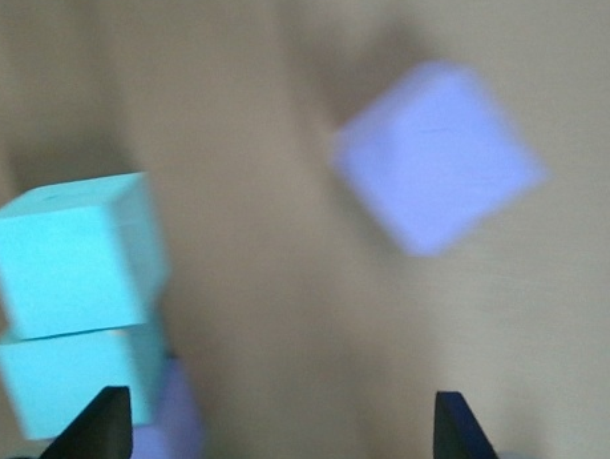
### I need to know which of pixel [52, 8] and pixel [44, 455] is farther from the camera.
Pixel [52, 8]

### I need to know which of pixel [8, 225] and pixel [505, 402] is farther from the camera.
Pixel [505, 402]

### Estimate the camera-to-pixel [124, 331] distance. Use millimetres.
258 mm

